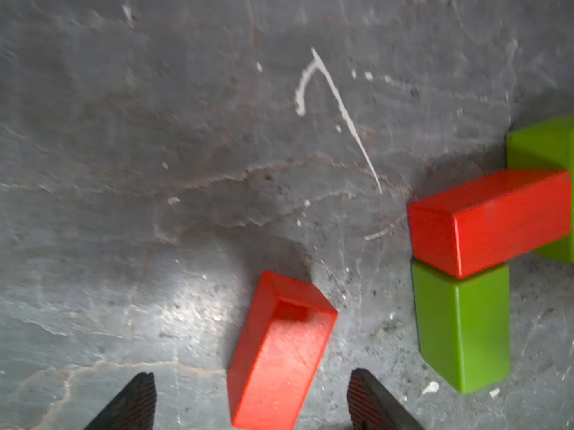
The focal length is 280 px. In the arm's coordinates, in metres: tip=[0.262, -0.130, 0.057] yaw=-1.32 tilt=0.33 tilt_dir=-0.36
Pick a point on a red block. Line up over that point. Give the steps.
Red block: at (292, 317)
Going straight down, the gripper lands at: (239, 338)
Offset right in the picture ≈ 0.020 m
Offset up in the picture ≈ 0.015 m
Picture right, in the arm's axes = (cos(yaw), sin(yaw)) = (cos(-1.32), sin(-1.32)) = (0.248, -0.969)
Picture up, in the arm's axes = (-sin(yaw), cos(yaw)) = (0.969, 0.248)
Move = offset right × picture right + offset up × picture up = 0.020 × (0.248, -0.969) + 0.015 × (0.969, 0.248) = (0.019, -0.016) m
Goal = tip + move = (0.262, -0.130) + (0.019, -0.016) = (0.281, -0.146) m
Distance to move = √(0.019² + (-0.016)²) = 0.025 m
Lined up before the move (within 0.02 m)? 0.025 ≥ 0.02, so no
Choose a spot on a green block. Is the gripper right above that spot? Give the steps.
Green block: at (461, 307)
Going straight down, the gripper lands at: (239, 338)
Offset right in the picture ≈ 0.100 m
Offset up in the picture ≈ 0.013 m
Picture right, in the arm's axes = (cos(yaw), sin(yaw)) = (cos(-1.32), sin(-1.32)) = (0.248, -0.969)
Picture up, in the arm's axes = (-sin(yaw), cos(yaw)) = (0.969, 0.248)
Move = offset right × picture right + offset up × picture up = 0.100 × (0.248, -0.969) + 0.013 × (0.969, 0.248) = (0.037, -0.094) m
Goal = tip + move = (0.262, -0.130) + (0.037, -0.094) = (0.299, -0.224) m
Distance to move = √(0.037² + (-0.094)²) = 0.101 m
Lined up (within 0.02 m)? 0.101 ≥ 0.02, so no
